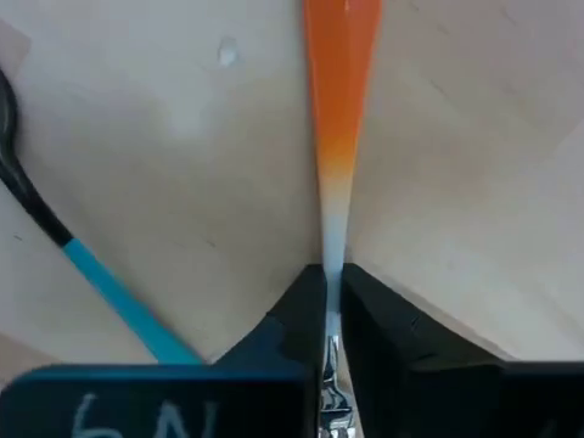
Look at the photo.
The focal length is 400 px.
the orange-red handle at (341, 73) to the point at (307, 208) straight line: 2.9 cm
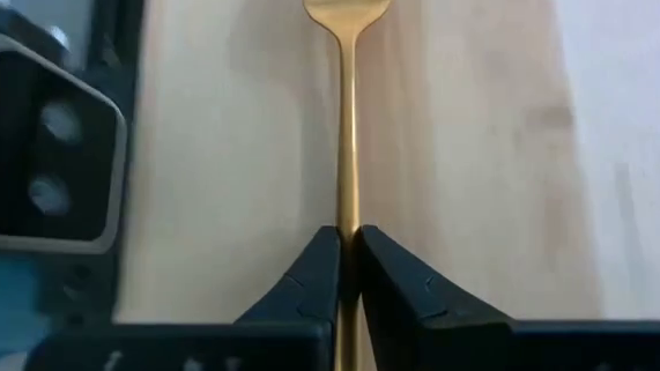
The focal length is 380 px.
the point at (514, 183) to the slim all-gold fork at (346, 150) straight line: 5.0 cm
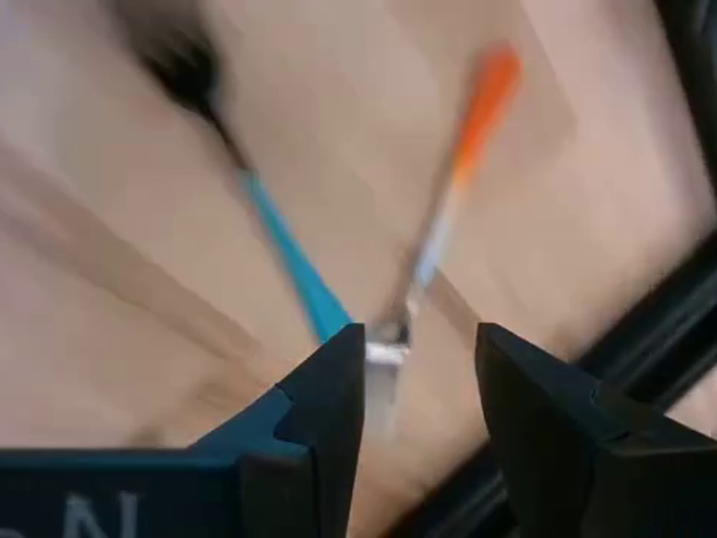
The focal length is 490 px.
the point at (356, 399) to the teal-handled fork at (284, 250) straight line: 11.1 cm
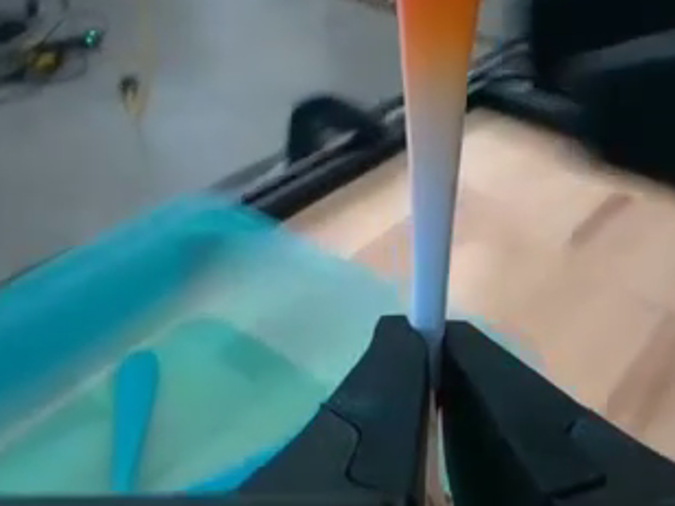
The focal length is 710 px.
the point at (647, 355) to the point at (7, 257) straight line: 171.3 cm
